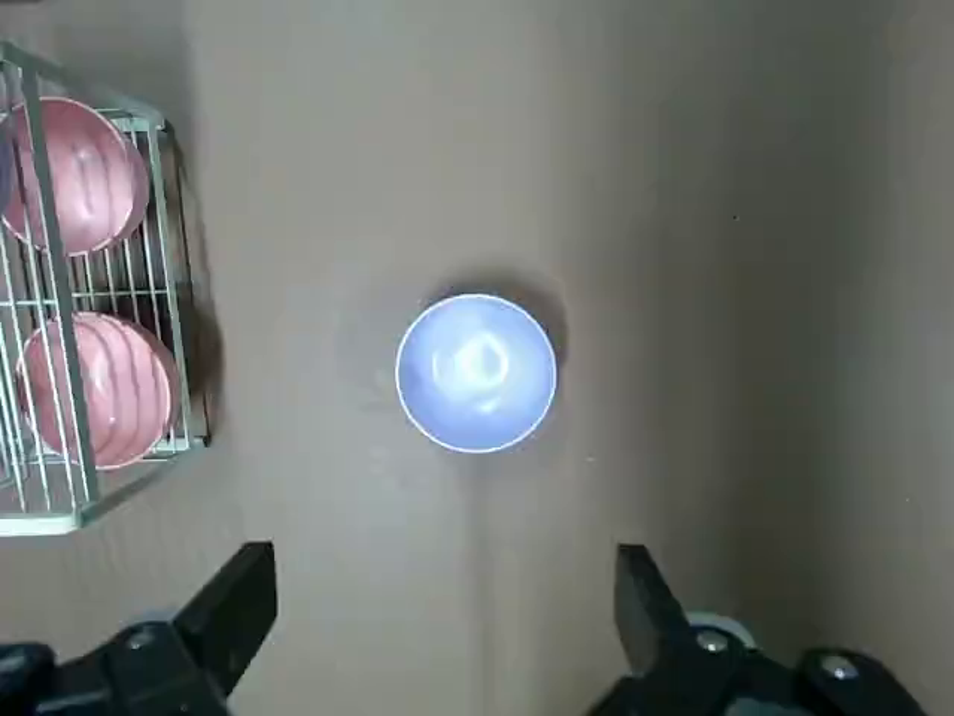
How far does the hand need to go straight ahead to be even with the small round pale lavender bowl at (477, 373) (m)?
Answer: Around 0.361 m to go.
